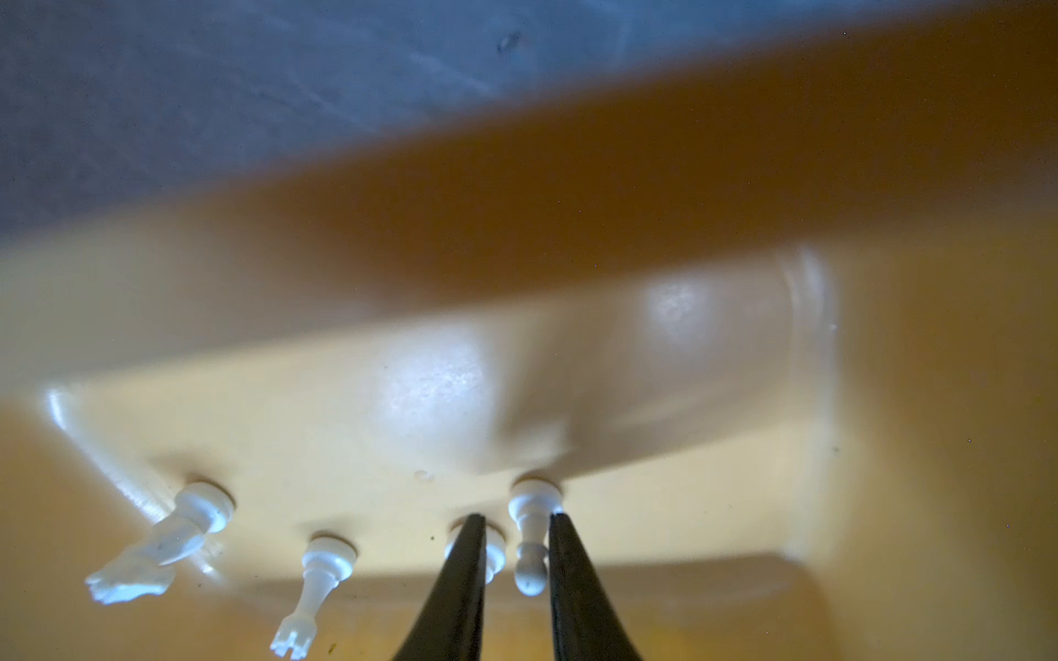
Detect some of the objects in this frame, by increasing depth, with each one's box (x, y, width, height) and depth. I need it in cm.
- yellow plastic bin: [0, 3, 1058, 658]; 7.9 cm
- white chess pawn: [509, 479, 54, 118]; 10.6 cm
- white chess knight: [85, 482, 149, 122]; 10.7 cm
- white chess pawn: [271, 537, 87, 123]; 12.7 cm

